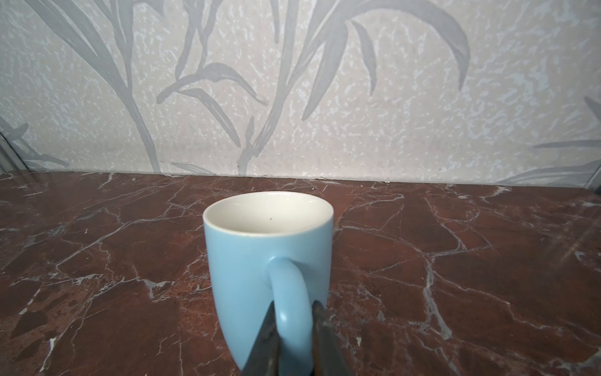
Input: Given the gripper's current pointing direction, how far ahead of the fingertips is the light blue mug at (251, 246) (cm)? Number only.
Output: 1.8
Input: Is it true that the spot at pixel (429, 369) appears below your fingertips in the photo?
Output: yes
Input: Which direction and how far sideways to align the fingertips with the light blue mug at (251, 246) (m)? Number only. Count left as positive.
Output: +0.021
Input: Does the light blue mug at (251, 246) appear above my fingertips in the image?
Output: yes
